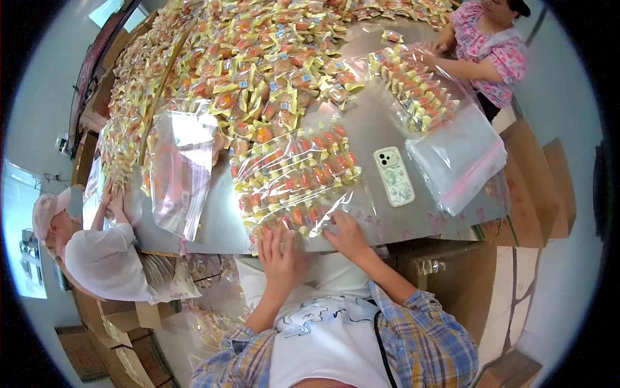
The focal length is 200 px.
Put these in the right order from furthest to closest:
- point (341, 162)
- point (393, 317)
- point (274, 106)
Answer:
point (274, 106) → point (341, 162) → point (393, 317)

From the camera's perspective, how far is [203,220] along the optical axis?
1.956ft

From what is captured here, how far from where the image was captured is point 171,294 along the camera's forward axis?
729 millimetres

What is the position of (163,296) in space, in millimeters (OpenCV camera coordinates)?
(-701, 515, 691)

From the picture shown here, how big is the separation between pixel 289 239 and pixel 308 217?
75 millimetres

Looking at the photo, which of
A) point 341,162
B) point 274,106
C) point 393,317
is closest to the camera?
point 393,317

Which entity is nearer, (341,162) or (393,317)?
(393,317)

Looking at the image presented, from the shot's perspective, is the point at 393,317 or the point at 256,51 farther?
the point at 256,51

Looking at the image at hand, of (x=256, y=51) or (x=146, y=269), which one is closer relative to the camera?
(x=256, y=51)

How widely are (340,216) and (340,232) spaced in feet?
0.127

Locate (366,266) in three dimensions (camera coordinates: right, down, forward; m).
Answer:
(0.142, 0.173, 0.428)

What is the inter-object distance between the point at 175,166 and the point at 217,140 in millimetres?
168

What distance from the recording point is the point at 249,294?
57.7 cm

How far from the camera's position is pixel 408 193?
1.660 ft

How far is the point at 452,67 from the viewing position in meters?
0.526

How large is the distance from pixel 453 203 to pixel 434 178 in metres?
0.099

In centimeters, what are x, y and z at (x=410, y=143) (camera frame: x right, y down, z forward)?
(31.3, -14.5, 52.4)

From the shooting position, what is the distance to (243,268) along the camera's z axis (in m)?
0.598

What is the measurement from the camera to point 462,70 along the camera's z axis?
515 mm

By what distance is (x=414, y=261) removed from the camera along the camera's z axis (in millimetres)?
832

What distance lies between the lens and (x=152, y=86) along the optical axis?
58.1 cm

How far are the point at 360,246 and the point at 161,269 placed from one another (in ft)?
2.634

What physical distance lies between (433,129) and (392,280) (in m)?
0.466
